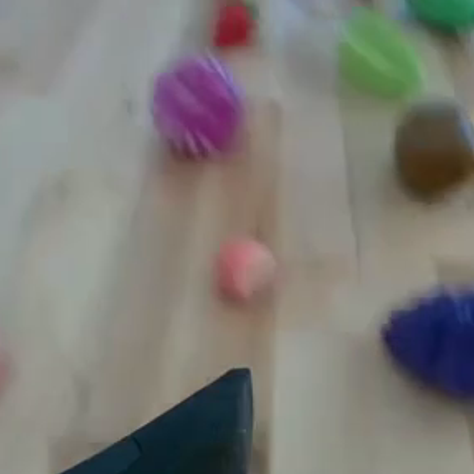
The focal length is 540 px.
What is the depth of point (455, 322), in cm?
21.9
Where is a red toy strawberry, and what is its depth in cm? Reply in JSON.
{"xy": [233, 35], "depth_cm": 41.7}
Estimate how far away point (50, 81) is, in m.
0.356
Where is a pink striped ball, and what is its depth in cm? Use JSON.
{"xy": [197, 103], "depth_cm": 30.1}
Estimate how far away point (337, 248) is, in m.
0.295
